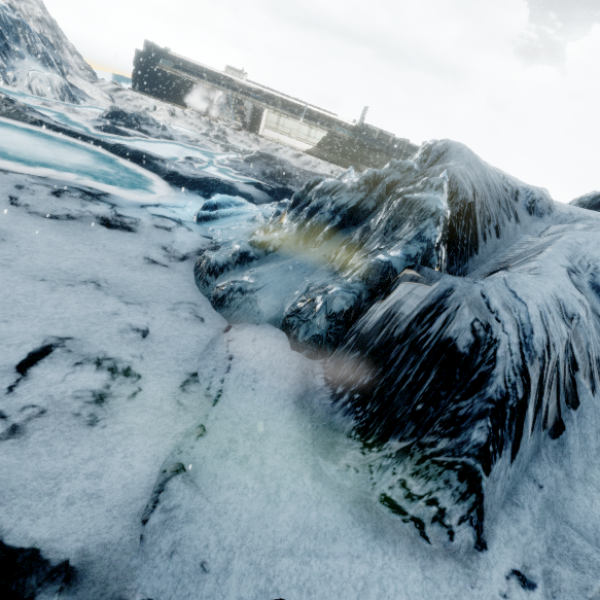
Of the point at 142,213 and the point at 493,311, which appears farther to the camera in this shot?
the point at 142,213

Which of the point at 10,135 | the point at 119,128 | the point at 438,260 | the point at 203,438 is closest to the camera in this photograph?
the point at 203,438

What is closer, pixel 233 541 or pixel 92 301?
pixel 233 541

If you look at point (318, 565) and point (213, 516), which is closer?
point (318, 565)

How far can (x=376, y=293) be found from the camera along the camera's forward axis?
5.74 metres

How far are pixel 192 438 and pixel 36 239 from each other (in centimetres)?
661

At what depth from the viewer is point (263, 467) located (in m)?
4.33

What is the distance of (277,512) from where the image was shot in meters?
3.79

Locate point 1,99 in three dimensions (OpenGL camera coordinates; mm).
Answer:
(-14528, 9787, -16016)

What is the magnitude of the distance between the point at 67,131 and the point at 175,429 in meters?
18.5

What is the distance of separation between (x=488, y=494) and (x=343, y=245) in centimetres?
537

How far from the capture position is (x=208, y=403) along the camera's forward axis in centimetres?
528

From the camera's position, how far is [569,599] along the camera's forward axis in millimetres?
2998

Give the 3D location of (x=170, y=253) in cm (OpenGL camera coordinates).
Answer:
(-357, 129, -910)

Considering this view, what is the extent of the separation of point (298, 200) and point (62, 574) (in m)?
8.30

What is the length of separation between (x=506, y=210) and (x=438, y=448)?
7565 millimetres

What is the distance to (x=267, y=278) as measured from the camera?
756 cm

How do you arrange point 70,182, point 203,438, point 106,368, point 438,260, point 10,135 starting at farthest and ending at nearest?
point 10,135
point 70,182
point 438,260
point 106,368
point 203,438

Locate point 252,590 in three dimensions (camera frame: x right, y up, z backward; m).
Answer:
(-0.44, -2.72, -3.15)

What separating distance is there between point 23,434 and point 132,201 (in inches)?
390

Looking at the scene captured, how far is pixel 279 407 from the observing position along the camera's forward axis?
533 centimetres

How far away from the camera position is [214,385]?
18.3 ft

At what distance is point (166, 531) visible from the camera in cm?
358
